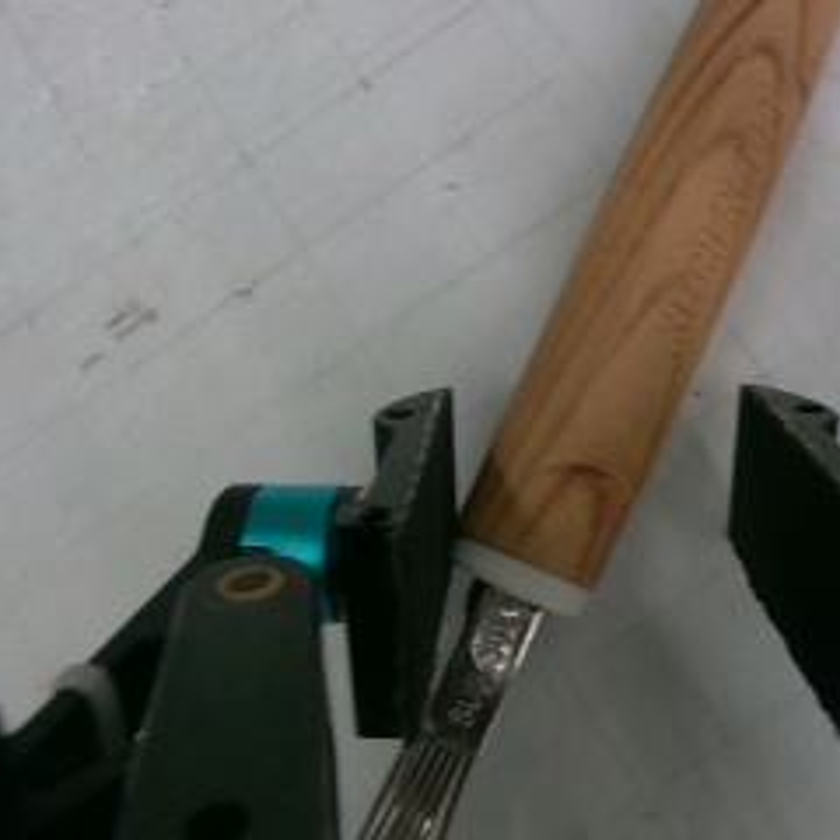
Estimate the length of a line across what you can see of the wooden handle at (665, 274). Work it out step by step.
Real size ≈ 1.8 cm
Edge pixels: (589, 240), (723, 301)
Size in pixels = √((723 − 589)² + (301 − 240)²) = 147 px
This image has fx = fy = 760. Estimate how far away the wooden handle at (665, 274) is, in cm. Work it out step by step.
Depth = focal length × real size / size in pixels = 760 × 1.8 / 147 = 9.3 cm
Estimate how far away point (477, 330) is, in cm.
11.5
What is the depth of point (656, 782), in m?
0.101
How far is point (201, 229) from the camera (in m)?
0.126
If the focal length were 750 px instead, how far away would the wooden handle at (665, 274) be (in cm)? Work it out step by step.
Depth = focal length × real size / size in pixels = 750 × 1.8 / 147 = 9.2 cm
